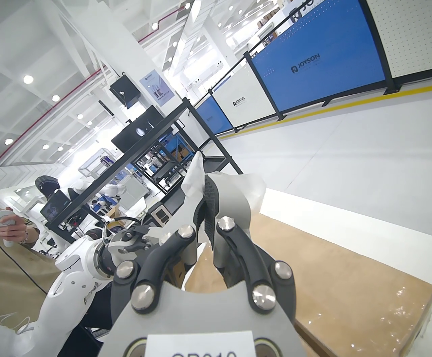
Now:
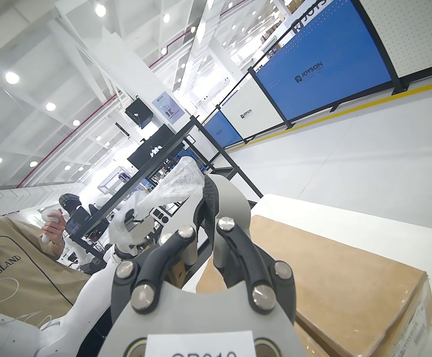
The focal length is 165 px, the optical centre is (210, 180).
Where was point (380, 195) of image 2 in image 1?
[365, 192]
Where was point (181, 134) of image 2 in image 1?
[171, 118]
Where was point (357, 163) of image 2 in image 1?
[345, 160]
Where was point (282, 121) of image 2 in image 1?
[274, 112]
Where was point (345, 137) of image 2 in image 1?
[335, 132]
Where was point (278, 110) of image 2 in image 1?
[271, 100]
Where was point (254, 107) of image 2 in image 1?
[248, 95]
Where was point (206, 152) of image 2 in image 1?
[196, 138]
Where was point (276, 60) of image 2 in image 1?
[271, 48]
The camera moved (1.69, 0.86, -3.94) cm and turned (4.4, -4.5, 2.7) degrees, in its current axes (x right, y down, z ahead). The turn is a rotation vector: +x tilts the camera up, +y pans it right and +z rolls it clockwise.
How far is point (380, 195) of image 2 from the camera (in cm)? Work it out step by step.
In image 1: (365, 192)
Lens distortion: too large to triangulate
Depth ≈ 95.7 cm
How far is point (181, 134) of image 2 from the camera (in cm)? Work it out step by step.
In image 1: (171, 118)
Lens distortion: small
With the camera's turn undone = (171, 118) rotated by (-4.4, 4.5, -2.7) degrees = (183, 134)
Disparity in x = 183 - 181 = 2 px, too small to triangulate
Depth ≈ 82.1 cm
